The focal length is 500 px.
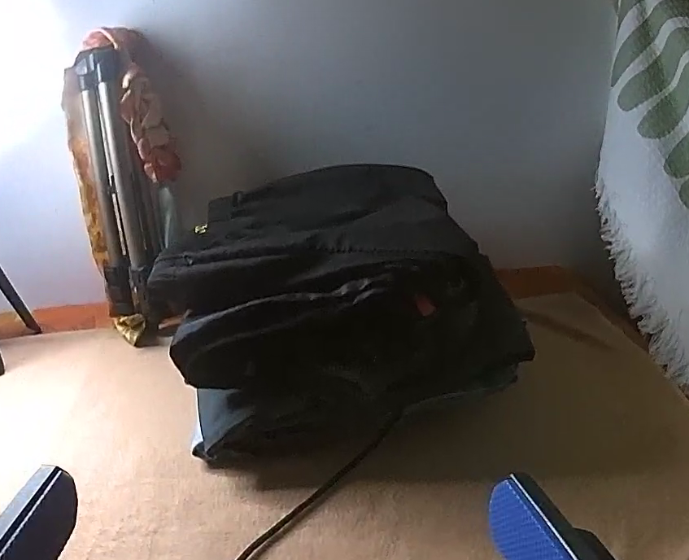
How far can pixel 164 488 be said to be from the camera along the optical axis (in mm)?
309

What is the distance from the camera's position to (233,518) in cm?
29.0

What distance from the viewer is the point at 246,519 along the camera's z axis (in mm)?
289

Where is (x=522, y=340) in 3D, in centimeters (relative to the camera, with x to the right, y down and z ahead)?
(13.0, 4.2, 34.8)

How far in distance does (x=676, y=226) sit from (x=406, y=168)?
28.8 centimetres

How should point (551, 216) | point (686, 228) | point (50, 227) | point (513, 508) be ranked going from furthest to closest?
1. point (551, 216)
2. point (50, 227)
3. point (686, 228)
4. point (513, 508)

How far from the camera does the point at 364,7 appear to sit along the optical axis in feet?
1.568

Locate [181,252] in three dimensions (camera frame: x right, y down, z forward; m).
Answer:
(-0.116, -0.021, 0.346)

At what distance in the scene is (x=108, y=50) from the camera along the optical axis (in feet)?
1.346

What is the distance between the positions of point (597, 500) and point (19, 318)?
64.2cm

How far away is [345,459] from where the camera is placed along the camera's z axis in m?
0.337

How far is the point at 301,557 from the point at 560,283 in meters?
0.475

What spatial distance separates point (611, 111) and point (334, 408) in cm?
45.9

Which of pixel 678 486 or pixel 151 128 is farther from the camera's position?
pixel 151 128

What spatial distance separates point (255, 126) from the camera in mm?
515

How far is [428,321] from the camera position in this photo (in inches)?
12.83

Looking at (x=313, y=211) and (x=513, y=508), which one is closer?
(x=513, y=508)

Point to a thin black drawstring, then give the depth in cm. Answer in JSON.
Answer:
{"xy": [262, 540], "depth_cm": 27.1}
